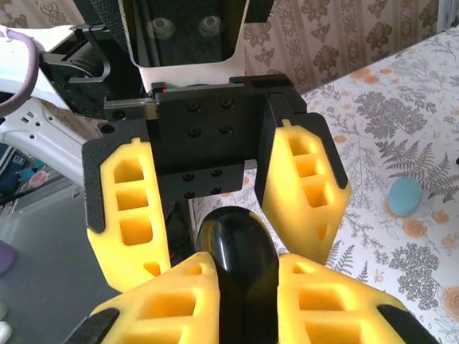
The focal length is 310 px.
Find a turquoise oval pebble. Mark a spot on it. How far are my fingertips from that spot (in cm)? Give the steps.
Where the fingertips would meet: pixel (247, 271), depth ~ 9.3 cm
Turquoise oval pebble: pixel (406, 192), depth ~ 45.3 cm
Ahead = object depth - fingertip depth = 45.3 - 9.3 = 36.0 cm
Right of the fingertips ~ 23.7 cm
Down from the fingertips ~ 2.2 cm
Distance = sqrt(ahead**2 + right**2 + down**2) = sqrt(36.0**2 + 23.7**2 + 2.2**2) = 43.2 cm
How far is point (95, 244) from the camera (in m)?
0.102
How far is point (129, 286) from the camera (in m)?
0.103
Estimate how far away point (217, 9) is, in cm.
10.5
